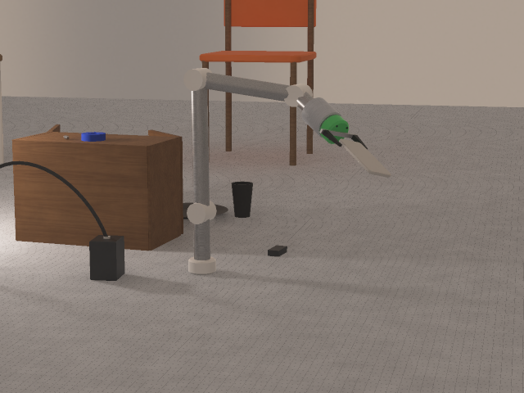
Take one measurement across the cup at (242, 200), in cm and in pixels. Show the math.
Actual span ≈ 11.4 cm
Opposite edges: (242, 182), (242, 217)
Span in pixels = 217 - 182 = 35 px
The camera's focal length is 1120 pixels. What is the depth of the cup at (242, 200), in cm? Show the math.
Distance from the camera = focal length * actual span / span in pixels = 1120 * 11.4 / 35 = 364.8 cm
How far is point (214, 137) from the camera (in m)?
5.69
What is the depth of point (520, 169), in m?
4.58
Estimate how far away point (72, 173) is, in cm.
310.7
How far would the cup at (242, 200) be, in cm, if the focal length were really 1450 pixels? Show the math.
Distance from the camera = focal length * actual span / span in pixels = 1450 * 11.4 / 35 = 472.3 cm
